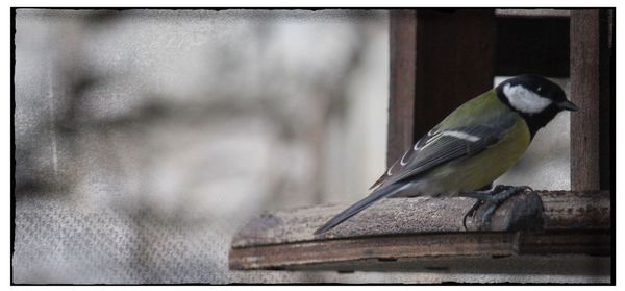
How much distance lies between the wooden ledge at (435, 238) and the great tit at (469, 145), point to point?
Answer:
4.5 cm
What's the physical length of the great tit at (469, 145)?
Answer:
13.1 cm
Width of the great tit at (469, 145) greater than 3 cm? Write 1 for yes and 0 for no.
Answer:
1
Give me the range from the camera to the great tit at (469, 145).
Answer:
65.4 cm
